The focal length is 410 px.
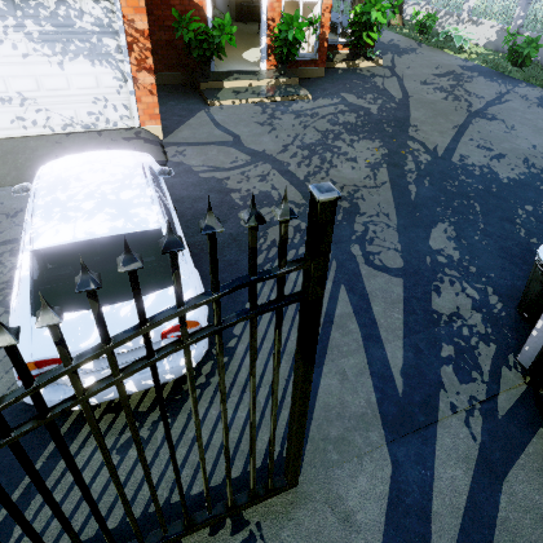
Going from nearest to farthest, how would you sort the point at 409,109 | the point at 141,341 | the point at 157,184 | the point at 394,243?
the point at 141,341
the point at 157,184
the point at 394,243
the point at 409,109

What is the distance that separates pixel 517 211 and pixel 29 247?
25.0 feet

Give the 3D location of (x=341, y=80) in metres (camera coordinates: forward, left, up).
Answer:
(13.20, -2.39, 6.45)

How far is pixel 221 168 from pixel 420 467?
6205 millimetres

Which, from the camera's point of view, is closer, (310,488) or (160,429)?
(310,488)

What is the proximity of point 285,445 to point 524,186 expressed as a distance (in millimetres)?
7279

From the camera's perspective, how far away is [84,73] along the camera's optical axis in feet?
25.8

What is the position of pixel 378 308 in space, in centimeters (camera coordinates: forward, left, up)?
(538, -141, -46)

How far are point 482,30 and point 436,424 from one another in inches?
834

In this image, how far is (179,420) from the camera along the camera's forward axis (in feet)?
13.9

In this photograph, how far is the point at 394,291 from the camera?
18.5ft

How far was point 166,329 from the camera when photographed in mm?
3799

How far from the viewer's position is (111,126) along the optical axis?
28.4ft

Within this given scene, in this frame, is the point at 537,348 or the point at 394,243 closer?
the point at 537,348

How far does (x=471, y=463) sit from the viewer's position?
393 centimetres

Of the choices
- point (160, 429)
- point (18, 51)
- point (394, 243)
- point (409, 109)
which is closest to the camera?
point (160, 429)

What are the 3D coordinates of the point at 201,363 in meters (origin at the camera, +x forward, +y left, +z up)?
(4.73, 0.74, -0.98)

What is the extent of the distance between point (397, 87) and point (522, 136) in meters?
4.56

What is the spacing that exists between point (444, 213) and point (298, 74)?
27.4ft

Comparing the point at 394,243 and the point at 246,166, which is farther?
the point at 246,166

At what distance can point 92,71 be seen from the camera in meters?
7.88

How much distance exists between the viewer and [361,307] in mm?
5399

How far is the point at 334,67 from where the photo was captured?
47.3ft
